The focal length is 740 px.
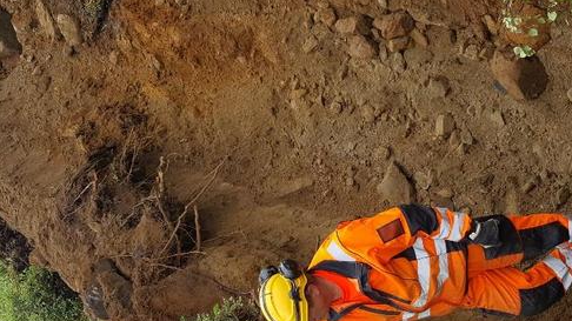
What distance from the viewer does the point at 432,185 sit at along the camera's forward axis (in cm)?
564

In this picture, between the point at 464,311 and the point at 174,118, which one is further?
the point at 174,118

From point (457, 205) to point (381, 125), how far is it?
2.97ft

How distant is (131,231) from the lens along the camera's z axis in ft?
20.6

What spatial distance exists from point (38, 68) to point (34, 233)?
5.06 ft

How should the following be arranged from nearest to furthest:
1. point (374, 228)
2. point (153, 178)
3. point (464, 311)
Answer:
point (374, 228) → point (464, 311) → point (153, 178)

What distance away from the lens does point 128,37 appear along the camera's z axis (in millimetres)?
6748

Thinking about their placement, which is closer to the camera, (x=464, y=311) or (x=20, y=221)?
(x=464, y=311)

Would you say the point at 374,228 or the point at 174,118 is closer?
the point at 374,228

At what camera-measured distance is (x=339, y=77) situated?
6.07 metres

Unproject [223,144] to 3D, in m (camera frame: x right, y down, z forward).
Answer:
(-0.55, -0.14, 6.62)

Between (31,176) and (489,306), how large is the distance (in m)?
4.27

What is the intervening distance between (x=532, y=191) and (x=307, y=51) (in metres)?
2.14

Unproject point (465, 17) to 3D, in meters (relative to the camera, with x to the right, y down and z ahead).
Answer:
(1.31, -1.04, 5.35)

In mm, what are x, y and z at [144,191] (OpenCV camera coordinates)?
(-1215, 274, 6511)

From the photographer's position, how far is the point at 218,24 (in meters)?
6.38

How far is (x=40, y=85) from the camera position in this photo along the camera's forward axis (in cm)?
717

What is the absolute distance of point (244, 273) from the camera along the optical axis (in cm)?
576

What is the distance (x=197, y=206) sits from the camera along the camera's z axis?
6346 millimetres

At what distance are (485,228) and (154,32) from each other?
347 cm

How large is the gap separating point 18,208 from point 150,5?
89.7 inches

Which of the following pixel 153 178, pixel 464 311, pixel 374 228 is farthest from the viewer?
pixel 153 178

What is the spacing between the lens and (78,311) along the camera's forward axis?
847cm
